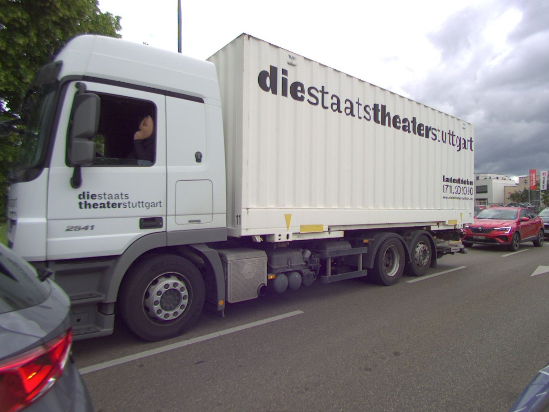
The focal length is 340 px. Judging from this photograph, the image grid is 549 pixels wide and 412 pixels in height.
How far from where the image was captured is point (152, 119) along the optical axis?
3874 millimetres

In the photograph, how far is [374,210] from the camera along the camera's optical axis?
246 inches

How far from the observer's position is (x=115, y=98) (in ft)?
11.7

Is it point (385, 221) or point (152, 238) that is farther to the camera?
point (385, 221)

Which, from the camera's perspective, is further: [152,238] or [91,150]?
[152,238]

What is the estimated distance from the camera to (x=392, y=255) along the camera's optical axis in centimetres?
700

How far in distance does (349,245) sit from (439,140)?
360 centimetres

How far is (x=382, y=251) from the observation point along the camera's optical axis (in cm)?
644

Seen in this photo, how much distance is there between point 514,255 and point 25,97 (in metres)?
12.6

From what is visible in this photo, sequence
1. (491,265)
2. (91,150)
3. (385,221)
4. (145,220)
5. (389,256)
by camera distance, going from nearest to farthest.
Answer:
(91,150), (145,220), (385,221), (389,256), (491,265)

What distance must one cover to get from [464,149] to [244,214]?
684 cm

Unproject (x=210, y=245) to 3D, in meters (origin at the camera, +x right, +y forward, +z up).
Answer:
(-0.79, 4.19, -0.47)

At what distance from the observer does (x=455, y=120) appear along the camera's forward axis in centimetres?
827

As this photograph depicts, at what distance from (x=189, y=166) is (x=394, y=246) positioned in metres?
4.60

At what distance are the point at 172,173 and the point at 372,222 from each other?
387 centimetres

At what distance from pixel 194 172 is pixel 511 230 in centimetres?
1216

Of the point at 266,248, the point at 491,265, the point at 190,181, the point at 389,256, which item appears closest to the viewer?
the point at 190,181

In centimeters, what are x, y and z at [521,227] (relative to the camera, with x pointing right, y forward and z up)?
(886, 1217, -75)

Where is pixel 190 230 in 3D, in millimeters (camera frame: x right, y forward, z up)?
(-984, 3982, -271)

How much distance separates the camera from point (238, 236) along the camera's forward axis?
14.9ft

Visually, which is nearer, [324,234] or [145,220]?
[145,220]

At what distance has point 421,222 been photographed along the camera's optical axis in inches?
293

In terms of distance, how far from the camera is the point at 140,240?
143 inches
